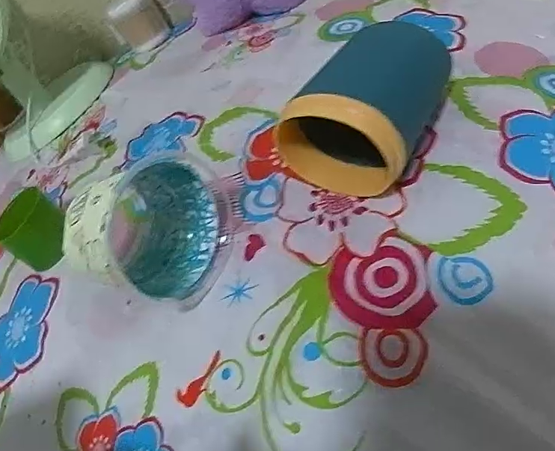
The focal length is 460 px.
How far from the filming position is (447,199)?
0.718 ft

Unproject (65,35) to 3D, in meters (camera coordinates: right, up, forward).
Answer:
(-0.291, 0.285, 0.564)

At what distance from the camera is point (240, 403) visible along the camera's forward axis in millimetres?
189

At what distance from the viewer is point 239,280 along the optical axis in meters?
0.23

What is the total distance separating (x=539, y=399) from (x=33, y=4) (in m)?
0.68

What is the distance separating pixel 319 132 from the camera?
259mm

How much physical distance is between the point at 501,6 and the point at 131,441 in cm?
42.2

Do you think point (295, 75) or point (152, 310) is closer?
point (152, 310)

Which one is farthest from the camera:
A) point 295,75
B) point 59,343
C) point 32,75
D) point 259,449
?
point 32,75

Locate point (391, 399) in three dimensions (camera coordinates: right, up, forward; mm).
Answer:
(45, -66, 166)

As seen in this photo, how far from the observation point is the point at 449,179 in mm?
227

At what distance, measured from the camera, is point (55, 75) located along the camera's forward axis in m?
0.61

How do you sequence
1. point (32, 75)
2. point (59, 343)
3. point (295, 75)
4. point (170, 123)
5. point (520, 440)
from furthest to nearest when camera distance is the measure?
point (32, 75)
point (170, 123)
point (295, 75)
point (59, 343)
point (520, 440)

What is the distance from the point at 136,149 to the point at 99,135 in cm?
5.1

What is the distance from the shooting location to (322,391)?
17.9 centimetres

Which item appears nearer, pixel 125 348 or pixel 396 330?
pixel 396 330

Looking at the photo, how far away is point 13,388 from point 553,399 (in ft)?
1.01

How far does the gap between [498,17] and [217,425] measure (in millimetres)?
364

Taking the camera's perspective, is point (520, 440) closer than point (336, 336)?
Yes

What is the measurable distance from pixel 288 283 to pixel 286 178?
7.3 cm

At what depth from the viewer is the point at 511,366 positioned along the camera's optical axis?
155mm

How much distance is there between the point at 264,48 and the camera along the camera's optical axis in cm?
40.8

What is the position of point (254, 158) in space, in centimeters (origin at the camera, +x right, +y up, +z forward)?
(-1.5, 4.3, 29.7)
